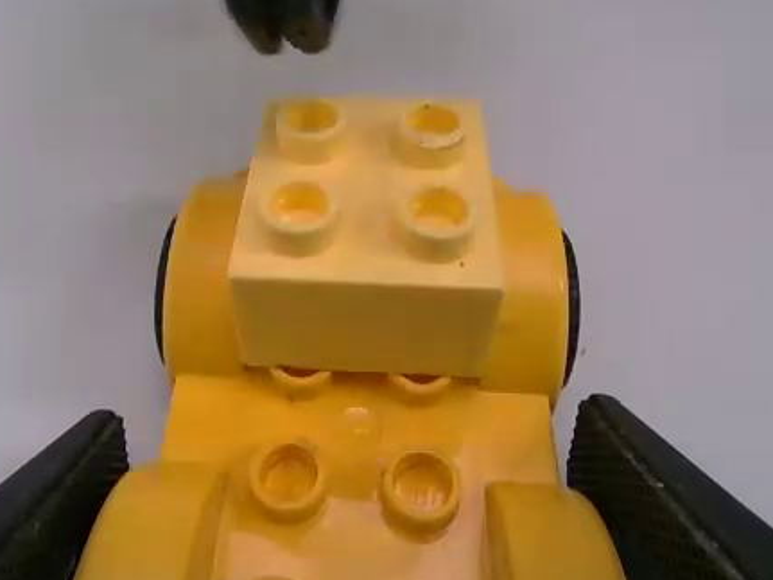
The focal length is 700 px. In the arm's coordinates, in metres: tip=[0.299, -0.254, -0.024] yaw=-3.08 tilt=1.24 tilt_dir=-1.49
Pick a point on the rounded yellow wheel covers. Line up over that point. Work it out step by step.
Rounded yellow wheel covers: pixel (533, 295)
Going straight down, the gripper lands at: (338, 446)
Gap right in the picture: about 0.027 m
Gap up in the picture: about 0.014 m
Picture right, in the arm's axes = (cos(yaw), sin(yaw)) = (cos(-3.08), sin(-3.08)) = (-0.998, -0.062)
Picture up, in the arm's axes = (-sin(yaw), cos(yaw)) = (0.062, -0.998)
Move = gap right * picture right + gap up * picture up = 0.027 * (-0.998, -0.062) + 0.014 * (0.062, -0.998) = (-0.026, -0.016) m
New position = tip + move = (0.299, -0.254) + (-0.026, -0.016) = (0.273, -0.270) m
Length of the move = sqrt((-0.026)^2 + (-0.016)^2) = 0.031 m
Lined up to begin with (within 0.02 m)? 0.031 >= 0.02, so no
